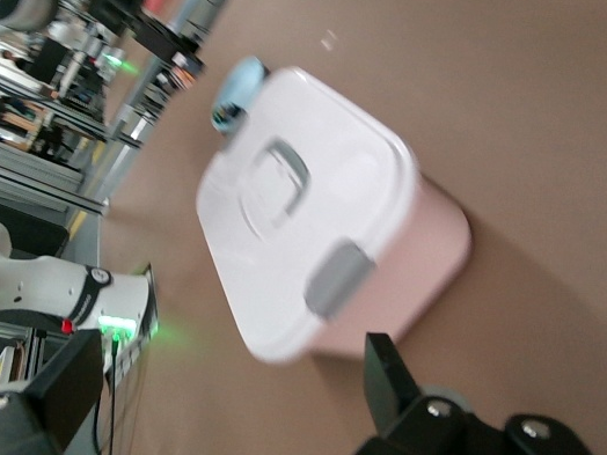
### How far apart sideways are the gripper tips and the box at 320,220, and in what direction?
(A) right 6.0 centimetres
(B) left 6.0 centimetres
(A)

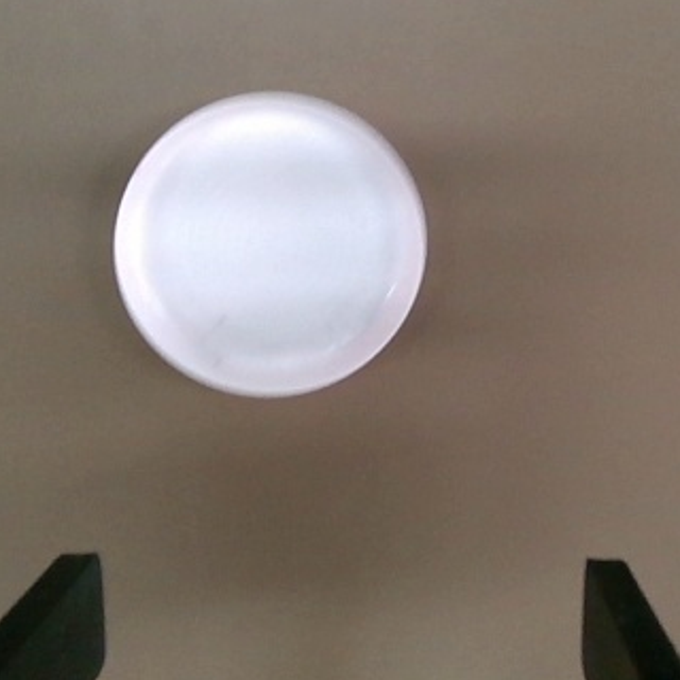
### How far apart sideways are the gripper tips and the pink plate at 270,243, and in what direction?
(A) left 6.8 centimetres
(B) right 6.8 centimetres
(A)

